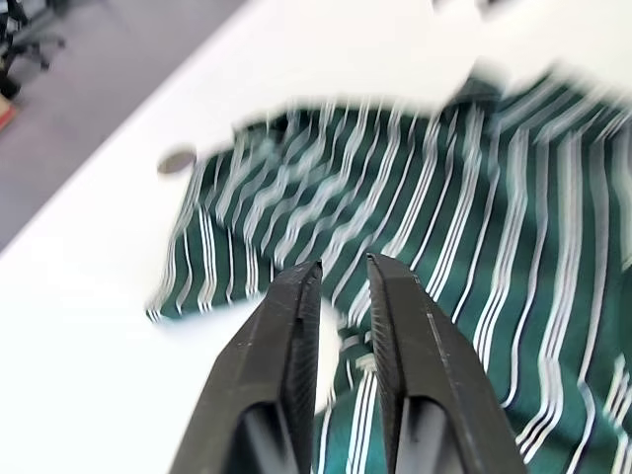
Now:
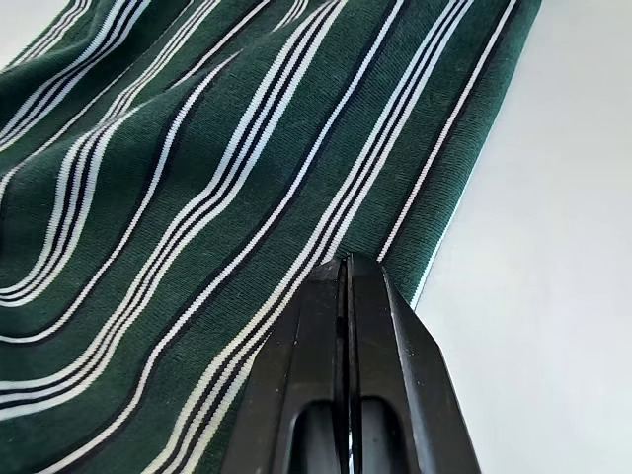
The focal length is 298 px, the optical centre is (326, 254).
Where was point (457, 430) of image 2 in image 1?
on the gripper
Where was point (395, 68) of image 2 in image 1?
[397, 221]
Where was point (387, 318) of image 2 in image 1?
on the gripper
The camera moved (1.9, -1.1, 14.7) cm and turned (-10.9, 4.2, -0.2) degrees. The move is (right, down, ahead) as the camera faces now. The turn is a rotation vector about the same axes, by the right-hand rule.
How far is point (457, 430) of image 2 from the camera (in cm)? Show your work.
Match in image 1: it moves with the camera, so can't triangulate
Depth by eye ≈ 4.9 cm
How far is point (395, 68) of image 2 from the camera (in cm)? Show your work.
Match in image 1: (397, 221)
Lens distortion: small
With the camera's turn undone = (397, 221) rotated by (10.9, -4.2, 0.2) degrees = (377, 163)
Shift in y = 163 − 68 = 95 px
Pixels from centre = 163 − 254 = -91 px
Depth = (focal length × move down − pixels from centre × move ahead) / shift = (298 × (-1.1) − (-91) × 14.7) / 95 = (-327.8 − (-1337.7)) / 95 = 1009.9 / 95 = 10.6 cm
